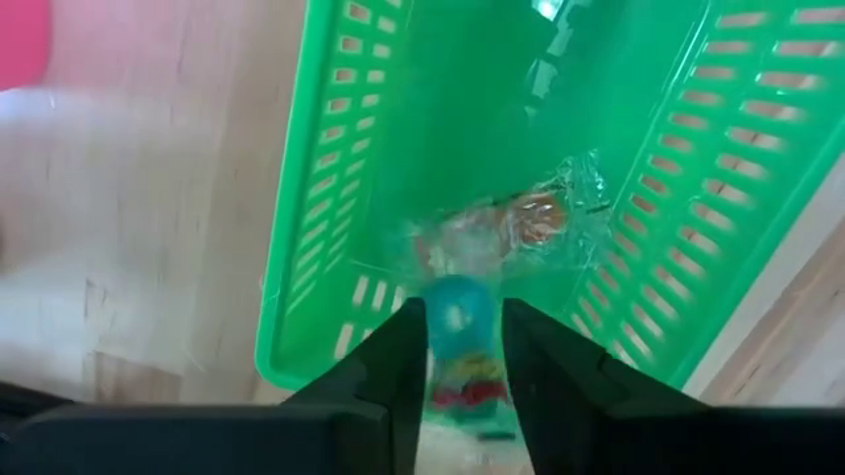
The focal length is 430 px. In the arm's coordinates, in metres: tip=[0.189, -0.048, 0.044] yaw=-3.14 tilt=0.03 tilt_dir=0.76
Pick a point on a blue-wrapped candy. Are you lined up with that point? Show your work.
Blue-wrapped candy: at (461, 323)
Spot straight below the gripper: (465, 316)
Error right in the image ≈ -0.001 m
Error up in the image ≈ 0.001 m
Image right, in the arm's axes = (cos(yaw), sin(yaw)) = (cos(-3.14), sin(-3.14)) = (-1.000, -0.002)
Image up, in the arm's axes = (-sin(yaw), cos(yaw)) = (0.002, -1.000)
Move = error right × image right + error up × image up = -0.001 × (-1.000, -0.002) + 0.001 × (0.002, -1.000) = (0.001, -0.001) m
Target = tip + move = (0.189, -0.048) + (0.001, -0.001) = (0.190, -0.049) m
Length of the move = √(0.001² + (-0.001)²) = 0.001 m
Lined up (within 0.02 m)? 0.001 < 0.02, so yes
